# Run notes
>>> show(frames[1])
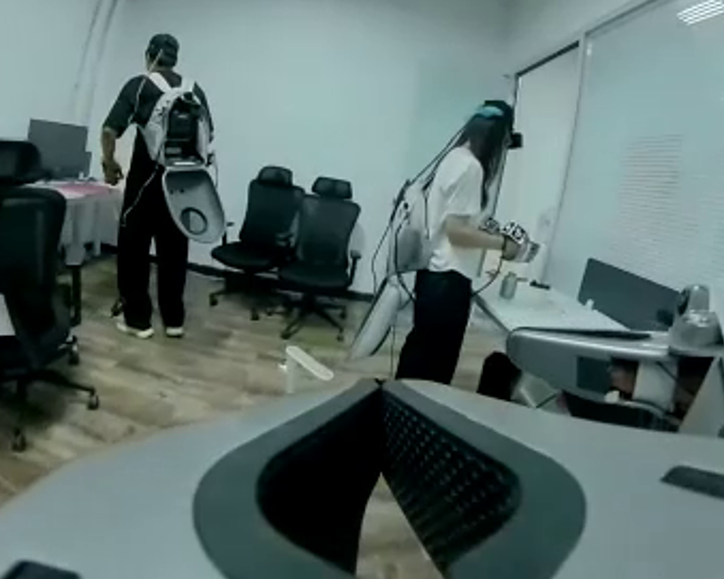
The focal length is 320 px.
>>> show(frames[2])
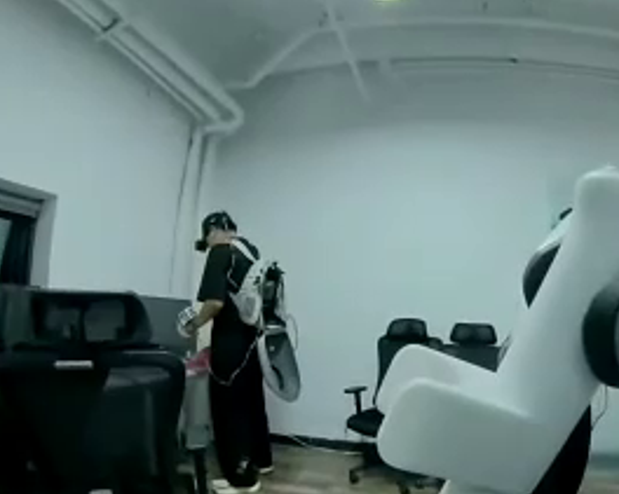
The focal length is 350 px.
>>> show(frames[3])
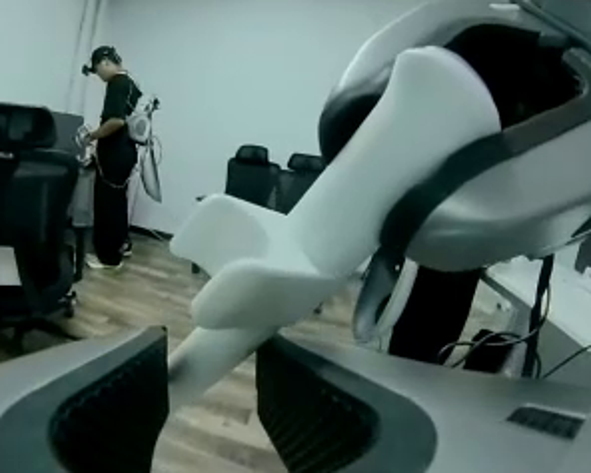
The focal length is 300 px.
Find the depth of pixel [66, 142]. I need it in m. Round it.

around 2.2 m

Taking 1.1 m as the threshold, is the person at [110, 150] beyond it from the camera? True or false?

true

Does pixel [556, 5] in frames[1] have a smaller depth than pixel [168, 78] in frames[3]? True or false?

true

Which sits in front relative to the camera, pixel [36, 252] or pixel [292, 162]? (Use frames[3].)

pixel [36, 252]

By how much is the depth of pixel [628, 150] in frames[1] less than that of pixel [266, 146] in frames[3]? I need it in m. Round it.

1.6 m

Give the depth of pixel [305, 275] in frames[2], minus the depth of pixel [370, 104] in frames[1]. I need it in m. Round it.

0.6 m

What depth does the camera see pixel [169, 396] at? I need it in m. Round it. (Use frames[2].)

around 0.9 m

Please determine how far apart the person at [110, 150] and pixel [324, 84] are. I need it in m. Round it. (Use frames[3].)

around 2.0 m

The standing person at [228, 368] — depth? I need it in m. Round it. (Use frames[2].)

around 2.2 m

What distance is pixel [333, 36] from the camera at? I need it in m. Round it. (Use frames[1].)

around 2.3 m

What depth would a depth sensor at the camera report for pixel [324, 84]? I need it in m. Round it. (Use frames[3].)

around 2.6 m

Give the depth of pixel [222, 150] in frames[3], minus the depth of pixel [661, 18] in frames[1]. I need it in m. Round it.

2.0 m

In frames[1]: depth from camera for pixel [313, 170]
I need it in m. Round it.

around 2.7 m

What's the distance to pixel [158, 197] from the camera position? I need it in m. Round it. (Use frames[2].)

around 3.1 m

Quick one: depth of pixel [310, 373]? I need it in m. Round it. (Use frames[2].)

around 2.9 m

